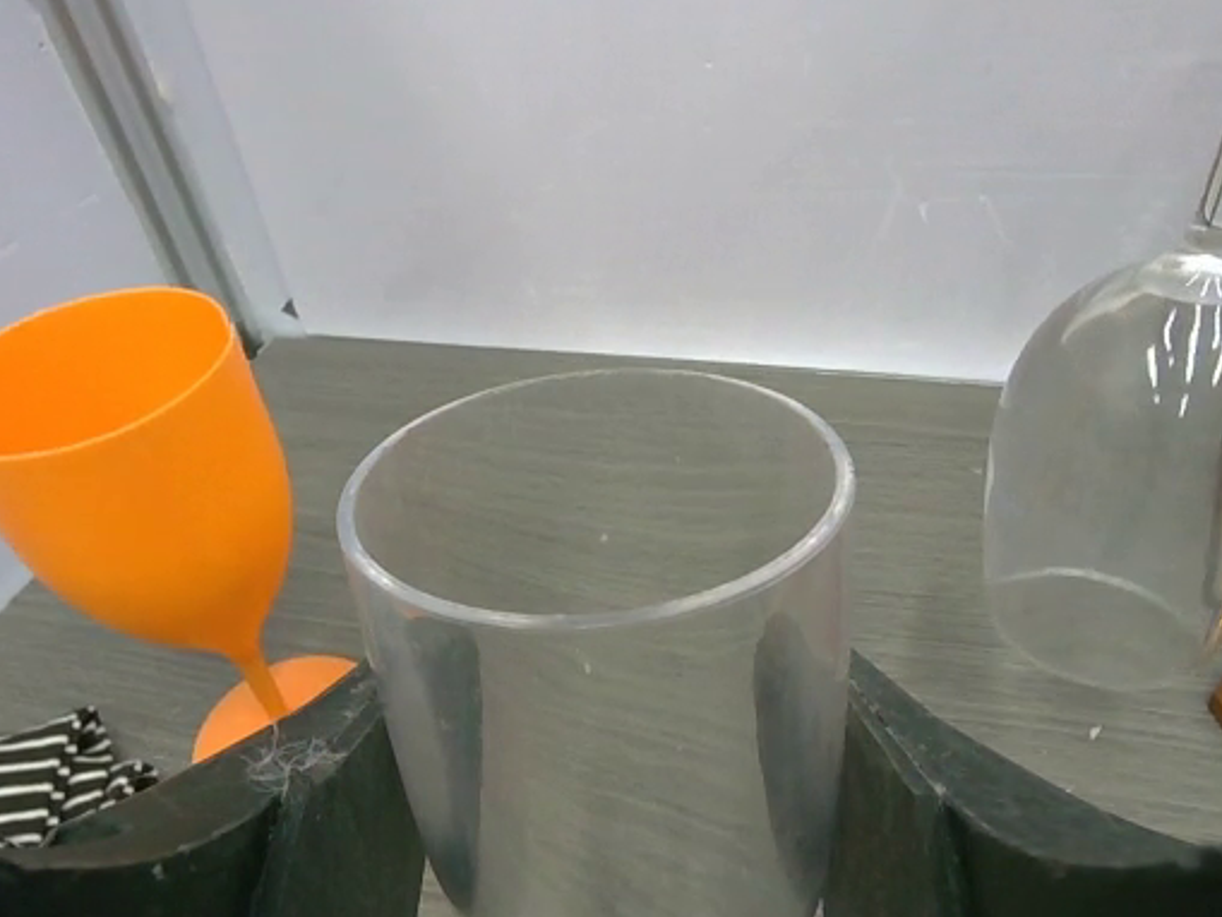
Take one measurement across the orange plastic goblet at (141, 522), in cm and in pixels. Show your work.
Physical span ≈ 7.4 cm
Endpoints: (58, 592), (268, 417)
Span in pixels = √((268 - 58)² + (592 - 417)²) = 273 px
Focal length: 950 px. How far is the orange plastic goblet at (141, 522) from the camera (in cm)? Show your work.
Distance from the camera = focal length × physical span / span in pixels = 950 × 7.4 / 273 = 25.8 cm
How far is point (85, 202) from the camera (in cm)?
51.7
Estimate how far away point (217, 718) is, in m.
0.365
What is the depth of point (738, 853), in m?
0.108
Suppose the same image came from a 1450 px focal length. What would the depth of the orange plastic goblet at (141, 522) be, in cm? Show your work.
Distance from the camera = focal length × physical span / span in pixels = 1450 × 7.4 / 273 = 39.3 cm
